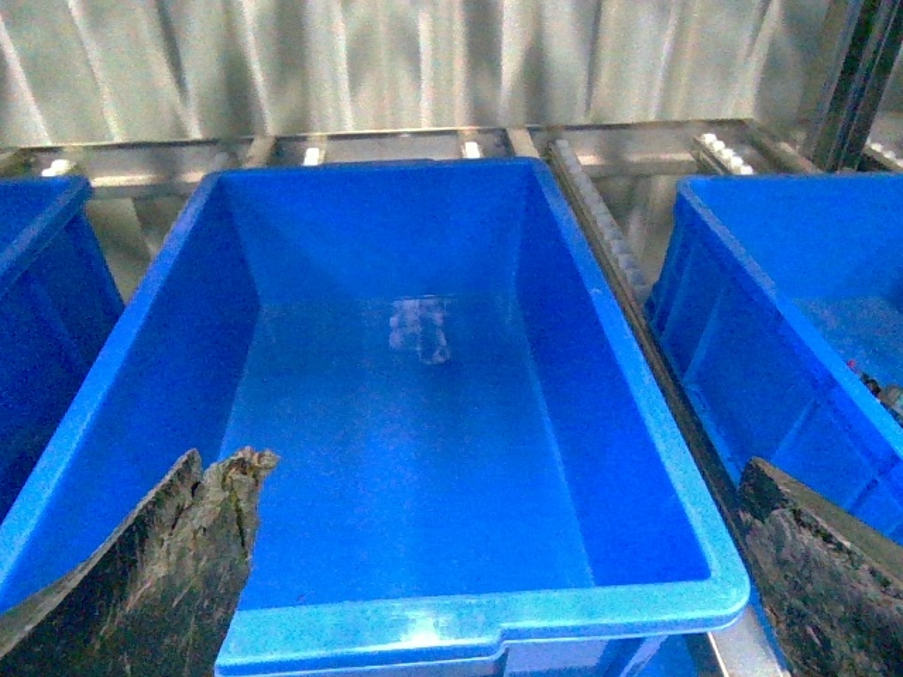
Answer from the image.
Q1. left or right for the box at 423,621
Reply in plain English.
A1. To center on the box at 423,621, the arm must translate left.

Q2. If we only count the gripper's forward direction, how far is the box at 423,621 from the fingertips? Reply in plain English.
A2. The approach-axis offset between the TCP and the box at 423,621 is 69 mm.

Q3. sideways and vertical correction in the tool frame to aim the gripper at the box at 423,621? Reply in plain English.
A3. To line the gripper up with the box at 423,621 in its own frame, it should move 20 mm to the left and 147 mm down.

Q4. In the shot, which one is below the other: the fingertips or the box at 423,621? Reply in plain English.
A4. The box at 423,621 appears below the fingertips in the shot.

